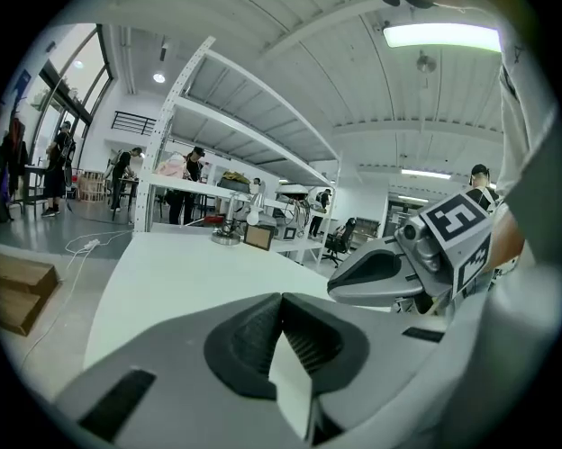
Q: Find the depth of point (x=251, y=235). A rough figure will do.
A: 67 cm.
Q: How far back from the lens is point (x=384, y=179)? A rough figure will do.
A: 428 cm.
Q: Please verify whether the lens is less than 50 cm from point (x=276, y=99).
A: No.
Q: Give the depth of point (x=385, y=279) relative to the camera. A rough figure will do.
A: 12 cm.
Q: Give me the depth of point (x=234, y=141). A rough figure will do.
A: 94 cm.
